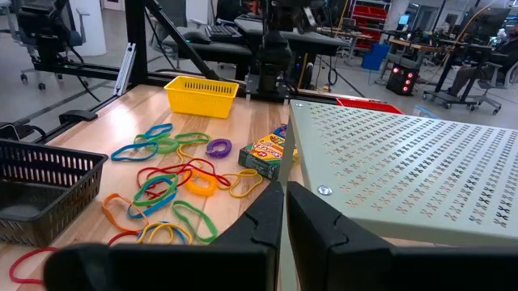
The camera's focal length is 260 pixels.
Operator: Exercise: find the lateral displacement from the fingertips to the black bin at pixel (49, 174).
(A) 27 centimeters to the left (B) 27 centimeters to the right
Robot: A
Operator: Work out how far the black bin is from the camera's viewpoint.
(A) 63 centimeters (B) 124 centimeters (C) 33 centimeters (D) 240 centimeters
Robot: C
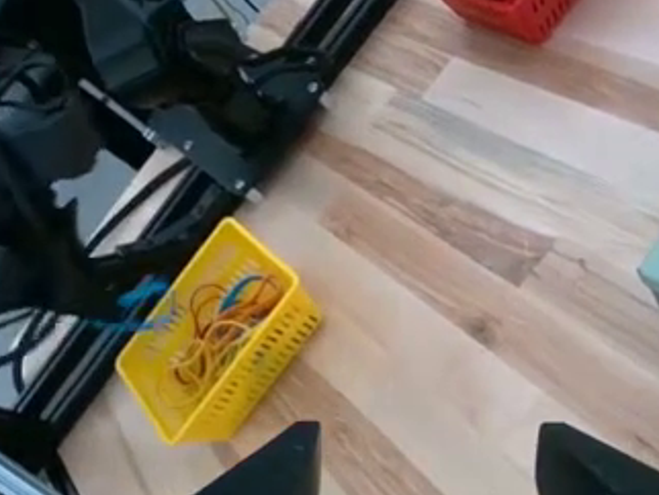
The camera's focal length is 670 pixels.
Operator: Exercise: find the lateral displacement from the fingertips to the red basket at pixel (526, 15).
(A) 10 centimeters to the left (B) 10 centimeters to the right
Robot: B
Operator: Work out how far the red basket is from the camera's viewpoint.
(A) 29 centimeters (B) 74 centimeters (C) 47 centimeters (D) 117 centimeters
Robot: C
